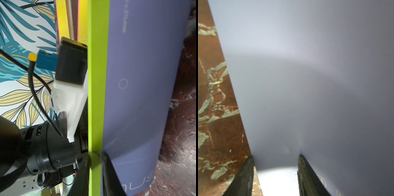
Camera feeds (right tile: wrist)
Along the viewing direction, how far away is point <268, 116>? 9.1 centimeters.
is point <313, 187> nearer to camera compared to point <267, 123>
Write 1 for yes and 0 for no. 1
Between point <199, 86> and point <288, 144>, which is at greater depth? That would be point <288, 144>.
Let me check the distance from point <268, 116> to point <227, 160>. They're about 4.7 centimeters apart.
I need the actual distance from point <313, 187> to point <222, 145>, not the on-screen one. Roughly 7.0 centimeters in a straight line.
